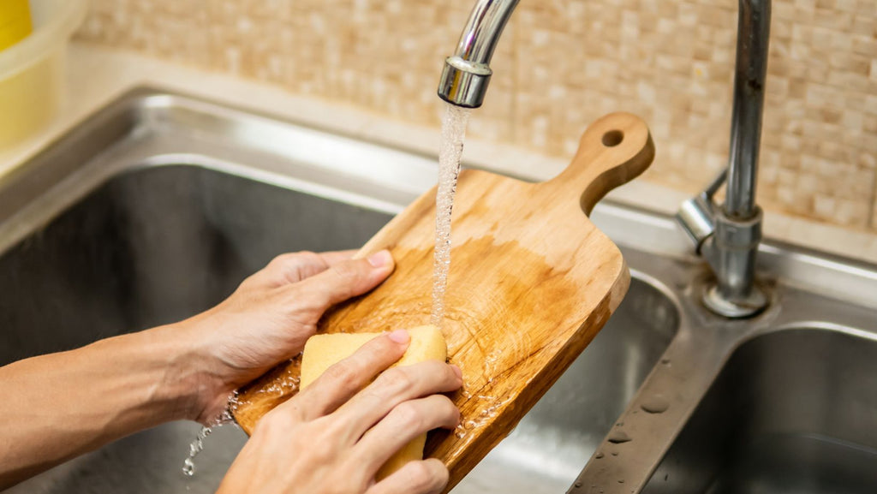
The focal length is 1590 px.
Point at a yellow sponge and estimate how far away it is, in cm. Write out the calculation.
Location: (352, 343)
Edge pixels: (317, 334), (426, 434)
Size in the image = √((426 − 317)² + (434 − 334)²) = 148 px
Actual size ≈ 9.2 cm
Distance from the camera = focal length × actual size / size in the image = 1590 × 9.2 / 148 = 98.8 cm
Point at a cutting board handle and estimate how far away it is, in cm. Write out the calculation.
Location: (605, 159)
Edge pixels: (563, 195), (645, 124)
Size in the image = √((645 − 563)² + (195 − 124)²) = 108 px
Actual size ≈ 7.3 cm
Distance from the camera = focal length × actual size / size in the image = 1590 × 7.3 / 108 = 107.5 cm
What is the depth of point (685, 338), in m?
1.10
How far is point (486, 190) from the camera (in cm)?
111.6
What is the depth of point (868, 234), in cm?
116.3
